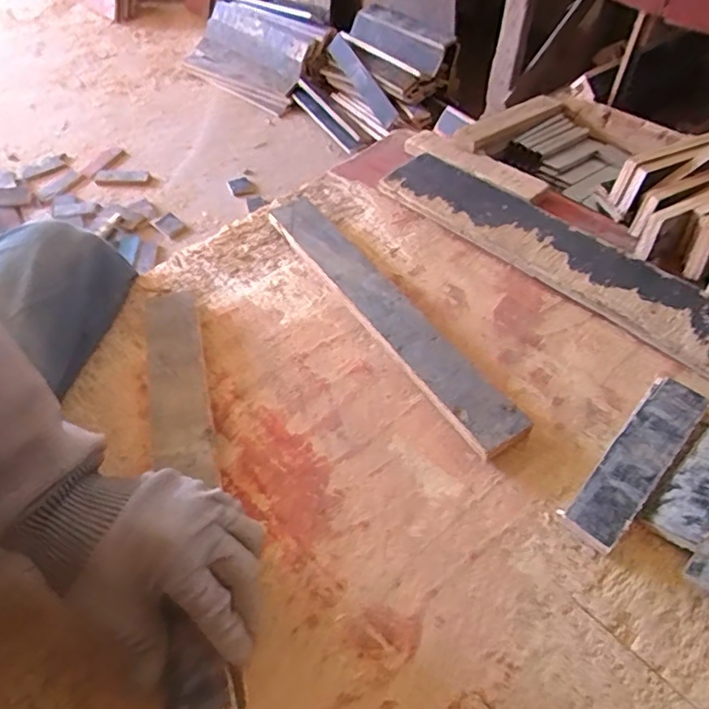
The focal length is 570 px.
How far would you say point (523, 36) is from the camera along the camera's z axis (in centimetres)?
147.7

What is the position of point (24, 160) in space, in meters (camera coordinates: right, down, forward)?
(-1.052, -0.619, 1.831)

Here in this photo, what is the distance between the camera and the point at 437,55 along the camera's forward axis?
5.346 ft

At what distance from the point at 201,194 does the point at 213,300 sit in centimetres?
123.5

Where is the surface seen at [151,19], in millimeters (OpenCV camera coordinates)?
(-870, -1435, 2473)

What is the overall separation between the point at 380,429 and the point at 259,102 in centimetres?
176.5

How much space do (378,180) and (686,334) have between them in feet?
1.242

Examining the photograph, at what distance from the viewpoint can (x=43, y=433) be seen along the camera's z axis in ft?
1.079

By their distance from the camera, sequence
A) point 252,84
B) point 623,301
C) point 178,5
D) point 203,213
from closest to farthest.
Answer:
point 623,301 → point 203,213 → point 252,84 → point 178,5

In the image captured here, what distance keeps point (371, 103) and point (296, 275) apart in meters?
1.362

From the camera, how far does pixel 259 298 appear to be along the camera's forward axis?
58.4cm

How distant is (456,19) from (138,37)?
53.77 inches

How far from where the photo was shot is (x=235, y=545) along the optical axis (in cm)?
35.1

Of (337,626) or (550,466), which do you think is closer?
(337,626)

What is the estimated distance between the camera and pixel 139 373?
524mm

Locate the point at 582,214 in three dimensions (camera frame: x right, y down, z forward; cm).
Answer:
(25.3, -15.5, 64.1)

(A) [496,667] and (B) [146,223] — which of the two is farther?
(B) [146,223]

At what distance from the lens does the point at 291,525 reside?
433 millimetres

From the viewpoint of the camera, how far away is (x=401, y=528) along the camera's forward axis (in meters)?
0.424

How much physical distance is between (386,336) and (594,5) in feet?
4.586

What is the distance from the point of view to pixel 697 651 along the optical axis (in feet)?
1.207

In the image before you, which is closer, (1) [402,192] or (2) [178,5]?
(1) [402,192]

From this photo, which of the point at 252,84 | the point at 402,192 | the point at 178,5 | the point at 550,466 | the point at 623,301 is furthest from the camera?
the point at 178,5
